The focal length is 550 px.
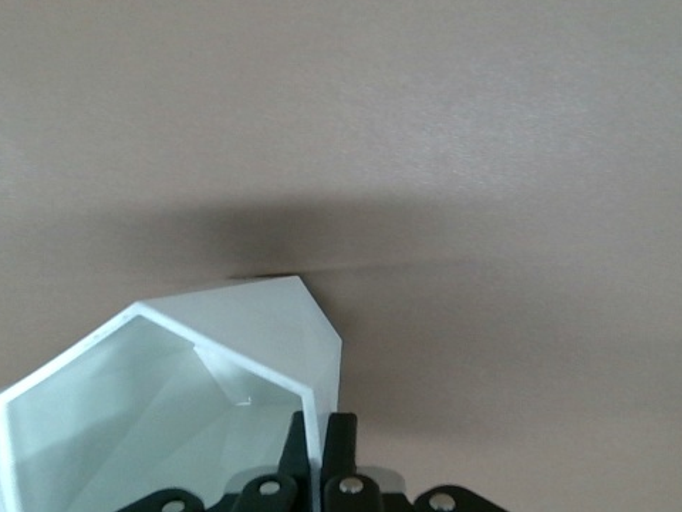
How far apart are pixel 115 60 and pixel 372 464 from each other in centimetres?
20.3

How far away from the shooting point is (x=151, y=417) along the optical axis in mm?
190

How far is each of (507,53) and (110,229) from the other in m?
0.18

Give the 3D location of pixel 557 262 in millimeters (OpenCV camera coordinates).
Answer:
(88, 3, 221)

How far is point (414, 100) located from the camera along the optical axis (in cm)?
21.7

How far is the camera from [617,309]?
0.725ft

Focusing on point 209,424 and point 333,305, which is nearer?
point 209,424

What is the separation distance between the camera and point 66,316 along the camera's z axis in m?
0.25

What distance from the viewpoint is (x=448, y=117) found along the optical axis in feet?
0.71

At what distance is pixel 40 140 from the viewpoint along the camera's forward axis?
0.773ft

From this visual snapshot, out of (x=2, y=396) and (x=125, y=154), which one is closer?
(x=2, y=396)

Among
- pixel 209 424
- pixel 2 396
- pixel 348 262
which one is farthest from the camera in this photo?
pixel 348 262

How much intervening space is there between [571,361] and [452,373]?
0.05 meters

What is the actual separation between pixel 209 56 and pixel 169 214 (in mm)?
67

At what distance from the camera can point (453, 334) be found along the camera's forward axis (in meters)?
0.23

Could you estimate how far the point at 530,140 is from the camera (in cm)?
21.4

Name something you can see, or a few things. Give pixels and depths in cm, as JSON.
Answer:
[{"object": "cup", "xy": [165, 427], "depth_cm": 19.3}]

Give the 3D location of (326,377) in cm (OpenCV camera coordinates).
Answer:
(-0.4, 3.6, 16.2)
